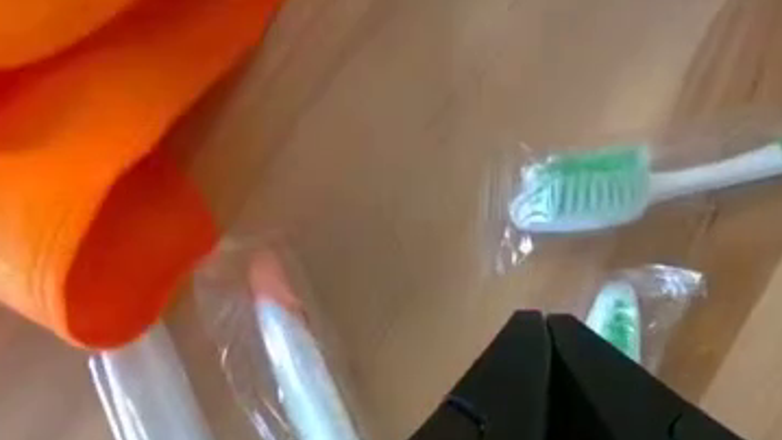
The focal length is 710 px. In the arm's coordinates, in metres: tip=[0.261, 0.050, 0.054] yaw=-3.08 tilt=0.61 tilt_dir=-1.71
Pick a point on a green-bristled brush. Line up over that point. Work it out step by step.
Green-bristled brush: at (778, 153)
Where the gripper would land: (501, 370)
Error right in the image: about 0.062 m
Error up in the image: about 0.047 m
Image right, in the arm's axes = (cos(yaw), sin(yaw)) = (cos(-3.08), sin(-3.08)) = (-0.998, -0.062)
Image up, in the arm's axes = (-sin(yaw), cos(yaw)) = (0.062, -0.998)
Move = error right * image right + error up * image up = 0.062 * (-0.998, -0.062) + 0.047 * (0.062, -0.998) = (-0.059, -0.051) m
New position = tip + move = (0.261, 0.050) + (-0.059, -0.051) = (0.202, -0.001) m
Distance to move = sqrt((-0.059)^2 + (-0.051)^2) = 0.078 m
Lined up already (within 0.02 m)? 0.078 >= 0.02, so no
